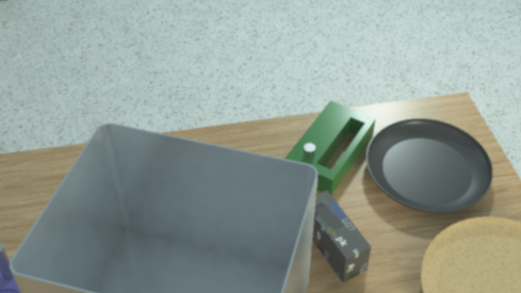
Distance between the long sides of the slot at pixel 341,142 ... 3.0 cm
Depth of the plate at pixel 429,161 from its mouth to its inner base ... 2.3 cm
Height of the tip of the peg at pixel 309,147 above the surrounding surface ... 2.1 cm
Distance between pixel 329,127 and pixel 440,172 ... 21.0 cm
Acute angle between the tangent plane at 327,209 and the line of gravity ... 90°
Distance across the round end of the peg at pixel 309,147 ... 1.9 cm
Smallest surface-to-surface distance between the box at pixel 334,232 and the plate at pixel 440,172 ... 10.0 cm
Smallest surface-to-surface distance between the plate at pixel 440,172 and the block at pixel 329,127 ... 1.0 cm
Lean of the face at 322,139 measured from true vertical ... 90°
